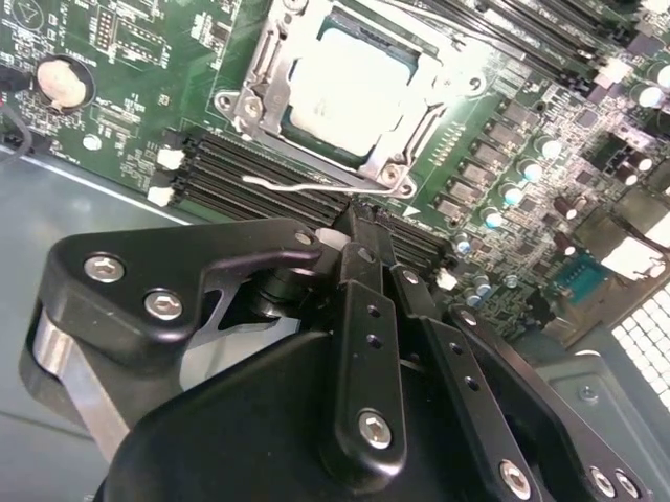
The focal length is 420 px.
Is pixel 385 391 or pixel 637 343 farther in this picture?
pixel 637 343

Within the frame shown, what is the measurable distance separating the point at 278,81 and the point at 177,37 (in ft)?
0.15

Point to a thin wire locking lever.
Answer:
(297, 186)

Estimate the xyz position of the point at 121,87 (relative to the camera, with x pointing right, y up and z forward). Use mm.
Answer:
(-94, 72, 183)

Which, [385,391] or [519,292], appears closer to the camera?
[385,391]

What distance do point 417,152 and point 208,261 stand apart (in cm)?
13.1

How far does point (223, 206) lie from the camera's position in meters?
0.21

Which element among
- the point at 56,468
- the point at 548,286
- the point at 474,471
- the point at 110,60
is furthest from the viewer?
the point at 56,468

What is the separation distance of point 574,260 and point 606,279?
1.8 centimetres

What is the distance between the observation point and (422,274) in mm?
225

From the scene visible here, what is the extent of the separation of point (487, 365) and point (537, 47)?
0.14m

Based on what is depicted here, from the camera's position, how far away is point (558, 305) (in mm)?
222

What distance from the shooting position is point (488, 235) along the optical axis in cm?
21.8

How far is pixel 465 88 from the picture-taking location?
0.577 ft

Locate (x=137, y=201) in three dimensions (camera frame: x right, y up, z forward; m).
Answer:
(-0.098, 0.024, 0.208)

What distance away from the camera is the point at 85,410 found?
6.7 cm

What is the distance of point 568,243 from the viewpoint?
20.7cm

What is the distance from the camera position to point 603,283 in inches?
8.43

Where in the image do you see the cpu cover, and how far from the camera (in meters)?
(263,106), 0.180 meters
